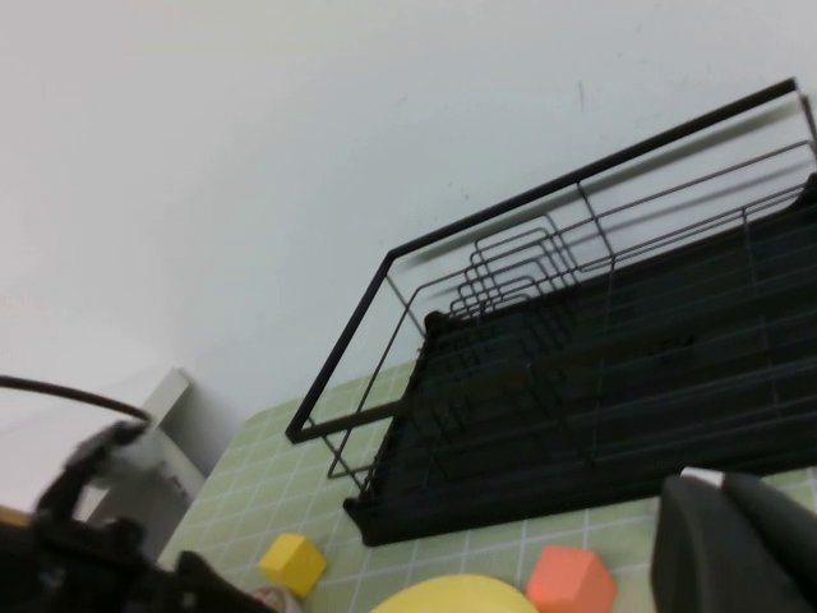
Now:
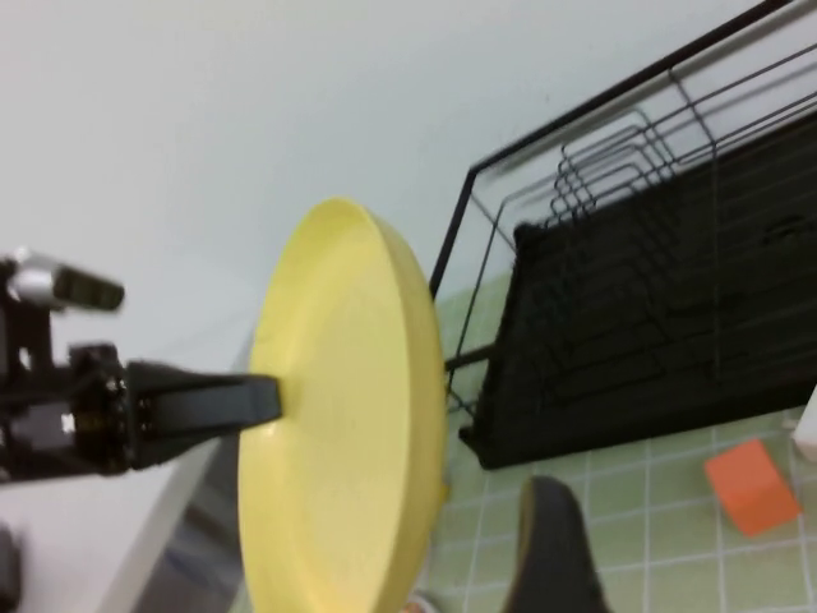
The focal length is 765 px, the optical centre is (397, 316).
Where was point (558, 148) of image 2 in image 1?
[473, 243]
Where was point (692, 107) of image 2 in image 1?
[596, 220]
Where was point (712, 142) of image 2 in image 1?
[612, 255]
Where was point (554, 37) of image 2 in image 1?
[477, 140]
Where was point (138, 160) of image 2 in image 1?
[63, 206]
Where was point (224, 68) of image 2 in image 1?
[163, 127]
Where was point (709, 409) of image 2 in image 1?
[584, 493]
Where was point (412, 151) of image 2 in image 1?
[337, 229]
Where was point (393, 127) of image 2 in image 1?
[321, 204]
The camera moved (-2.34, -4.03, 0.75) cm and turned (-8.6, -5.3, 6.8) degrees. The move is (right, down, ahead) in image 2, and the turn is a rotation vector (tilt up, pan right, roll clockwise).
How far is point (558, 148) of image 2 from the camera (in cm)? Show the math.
Match in image 1: (473, 243)
Lens distortion: small
With the camera's turn undone = (473, 243) rotated by (8.6, 5.3, -6.8) degrees = (532, 110)
Parallax in y = 110 − 148 = -38 px
Pixels from centre = 110 − 316 = -206 px
Depth = (focal length × move down − pixels from centre × move ahead) / parallax = (765 × (-4.03) − (-206) × 0.75) / (-38) = (-3082.95 − (-154.5)) / (-38) = -2928.45 / (-38) = 77.1 cm
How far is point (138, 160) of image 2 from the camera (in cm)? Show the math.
Match in image 1: (63, 206)
Lens distortion: small
With the camera's turn undone = (63, 206) rotated by (8.6, 5.3, -6.8) degrees = (119, 128)
Parallax in y = 128 − 160 = -32 px
Pixels from centre = 128 − 316 = -188 px
Depth = (focal length × move down − pixels from centre × move ahead) / parallax = (765 × (-4.03) − (-188) × 0.75) / (-32) = (-3082.95 − (-141)) / (-32) = -2941.95 / (-32) = 91.9 cm
